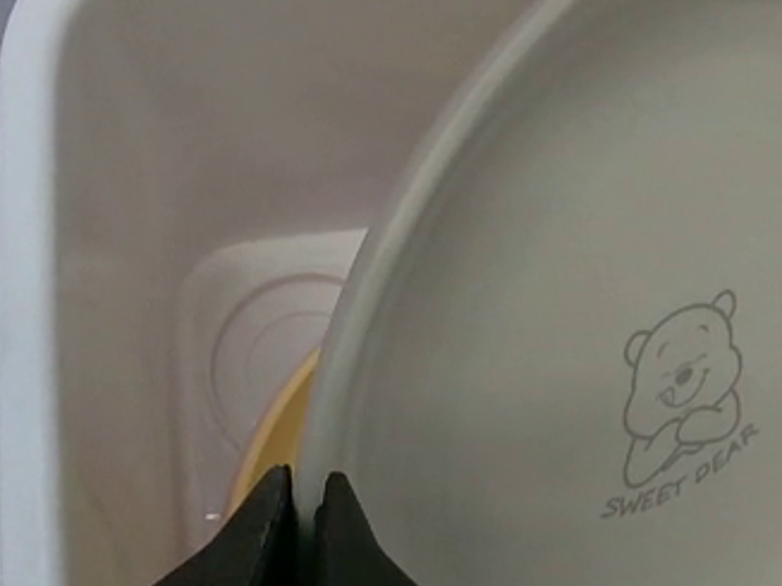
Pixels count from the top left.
For the plastic bin at [49, 226] to come early in a sideways sweep across the picture, which side should the sweep start on, left or right? left
Suppose the cream plate at [706, 345] gets nudged to the right in the picture; would it end up more centred? no
